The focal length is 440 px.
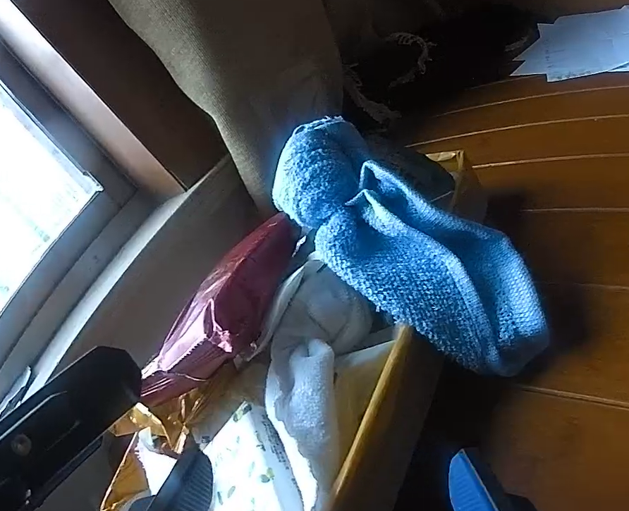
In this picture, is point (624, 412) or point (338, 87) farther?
point (338, 87)

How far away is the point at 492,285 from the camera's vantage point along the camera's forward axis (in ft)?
0.607

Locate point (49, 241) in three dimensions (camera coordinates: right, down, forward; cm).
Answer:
(-32.9, -3.2, 47.1)

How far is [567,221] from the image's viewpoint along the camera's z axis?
0.233 m

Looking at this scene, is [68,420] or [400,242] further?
[400,242]

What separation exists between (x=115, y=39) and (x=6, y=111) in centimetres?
19.7

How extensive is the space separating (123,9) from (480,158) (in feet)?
1.248

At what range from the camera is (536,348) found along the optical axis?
17.3cm

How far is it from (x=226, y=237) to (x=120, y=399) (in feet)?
1.288

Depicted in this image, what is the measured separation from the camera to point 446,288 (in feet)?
0.608

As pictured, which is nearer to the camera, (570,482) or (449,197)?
(570,482)

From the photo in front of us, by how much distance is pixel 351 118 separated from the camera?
52.6cm

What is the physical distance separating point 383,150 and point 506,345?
13.1 centimetres

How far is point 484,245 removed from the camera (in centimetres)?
19.3

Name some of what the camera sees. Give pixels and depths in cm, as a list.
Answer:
- blue towel [404, 259]: 19.9 cm

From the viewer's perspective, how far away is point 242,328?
0.632 feet

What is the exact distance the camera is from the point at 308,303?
0.685 ft

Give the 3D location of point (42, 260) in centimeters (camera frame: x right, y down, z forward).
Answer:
(-33.0, -0.9, 45.5)
